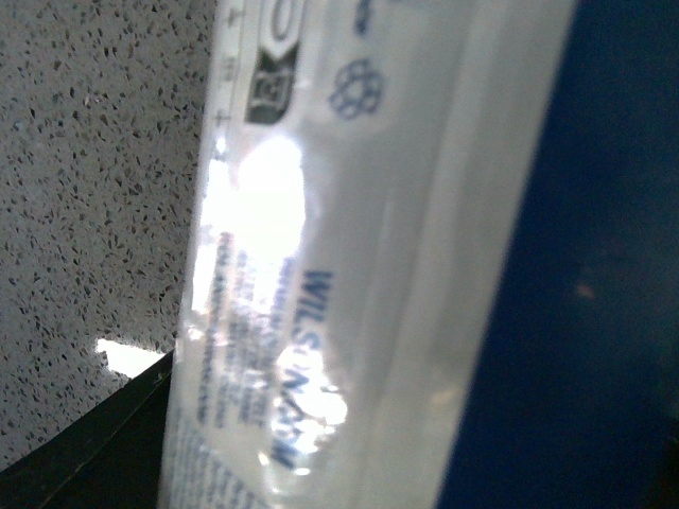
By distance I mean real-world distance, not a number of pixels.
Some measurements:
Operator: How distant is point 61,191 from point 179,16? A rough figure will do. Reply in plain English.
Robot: Approximately 7 centimetres.
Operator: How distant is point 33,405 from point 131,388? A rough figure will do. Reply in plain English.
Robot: Approximately 11 centimetres.
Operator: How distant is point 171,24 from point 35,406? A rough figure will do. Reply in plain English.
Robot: Approximately 14 centimetres.
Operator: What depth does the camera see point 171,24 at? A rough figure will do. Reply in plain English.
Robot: It's 12 centimetres away.
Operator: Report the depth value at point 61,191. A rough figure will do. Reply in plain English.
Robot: Around 14 centimetres.
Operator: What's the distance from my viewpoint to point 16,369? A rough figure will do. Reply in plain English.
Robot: The depth is 16 centimetres.
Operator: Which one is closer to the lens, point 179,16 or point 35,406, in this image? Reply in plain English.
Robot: Point 179,16 is nearer the lens.
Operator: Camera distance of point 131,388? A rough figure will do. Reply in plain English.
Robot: That's 8 centimetres.
